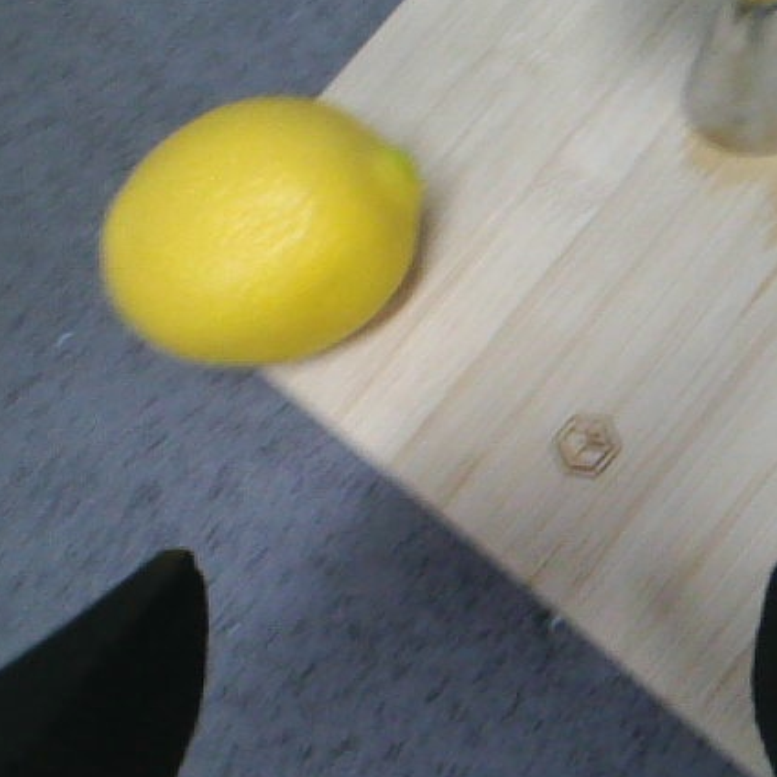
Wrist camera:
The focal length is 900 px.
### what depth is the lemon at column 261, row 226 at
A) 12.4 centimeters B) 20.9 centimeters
B)

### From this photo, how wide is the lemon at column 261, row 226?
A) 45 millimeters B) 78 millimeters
B)

